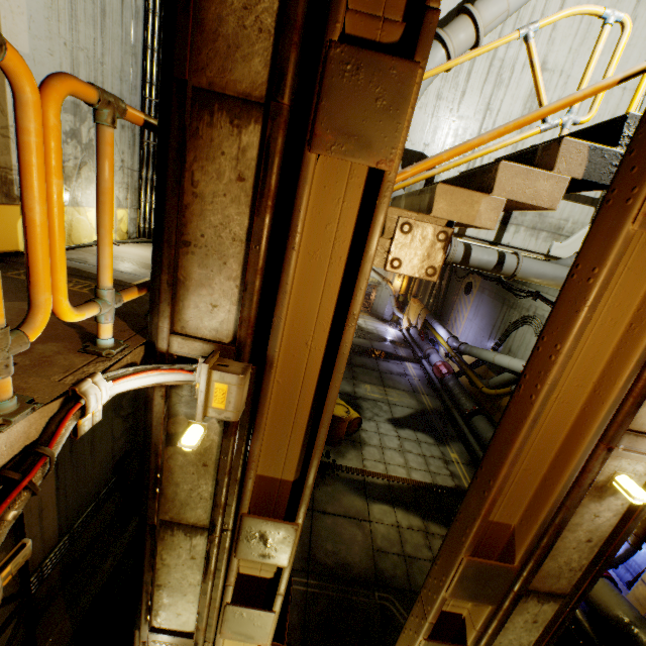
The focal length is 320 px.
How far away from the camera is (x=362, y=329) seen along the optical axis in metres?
22.8

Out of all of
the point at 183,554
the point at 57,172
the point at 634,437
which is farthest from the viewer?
the point at 183,554

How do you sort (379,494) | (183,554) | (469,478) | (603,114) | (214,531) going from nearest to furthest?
(214,531) < (183,554) < (603,114) < (379,494) < (469,478)

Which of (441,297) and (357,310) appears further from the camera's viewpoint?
(441,297)

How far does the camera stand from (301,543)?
733 centimetres

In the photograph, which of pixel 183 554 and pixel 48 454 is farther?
pixel 183 554

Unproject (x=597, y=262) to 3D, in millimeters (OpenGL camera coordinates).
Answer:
(1567, 343, -1847)

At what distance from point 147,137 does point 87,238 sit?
1820 millimetres

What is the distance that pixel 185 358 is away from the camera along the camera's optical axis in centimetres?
208

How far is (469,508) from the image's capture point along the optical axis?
253cm

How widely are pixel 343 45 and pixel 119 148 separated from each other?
4.22 meters

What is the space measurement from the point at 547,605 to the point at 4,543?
5.14 meters

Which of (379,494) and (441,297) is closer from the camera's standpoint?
(379,494)

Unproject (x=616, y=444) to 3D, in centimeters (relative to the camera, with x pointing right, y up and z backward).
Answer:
(197, -82, -217)

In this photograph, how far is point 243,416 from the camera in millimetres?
2273

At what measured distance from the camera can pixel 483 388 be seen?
13266 mm

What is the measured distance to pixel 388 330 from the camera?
23.8 m

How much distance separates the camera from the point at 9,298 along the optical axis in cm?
230

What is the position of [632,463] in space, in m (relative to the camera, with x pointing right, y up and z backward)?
(2.19, -1.00, -2.29)

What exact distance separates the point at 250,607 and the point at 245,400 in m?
2.03

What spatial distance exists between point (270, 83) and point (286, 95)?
0.41 feet

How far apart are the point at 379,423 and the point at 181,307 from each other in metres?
11.5

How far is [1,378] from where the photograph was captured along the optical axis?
1243mm
